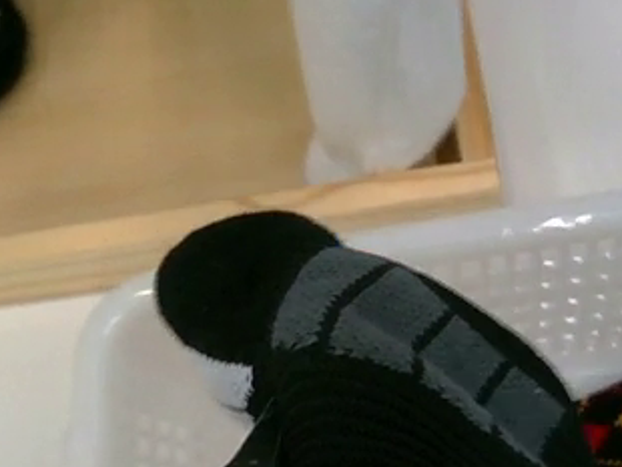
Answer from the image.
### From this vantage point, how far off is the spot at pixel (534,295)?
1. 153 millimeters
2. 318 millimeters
2. 318 millimeters

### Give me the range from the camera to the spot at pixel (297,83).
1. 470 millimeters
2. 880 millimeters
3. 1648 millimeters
1. 470 millimeters

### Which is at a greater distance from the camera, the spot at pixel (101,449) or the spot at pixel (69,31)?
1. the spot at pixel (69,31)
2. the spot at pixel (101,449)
1. the spot at pixel (69,31)

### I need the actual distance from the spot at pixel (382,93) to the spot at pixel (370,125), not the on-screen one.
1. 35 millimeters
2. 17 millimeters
1. 35 millimeters

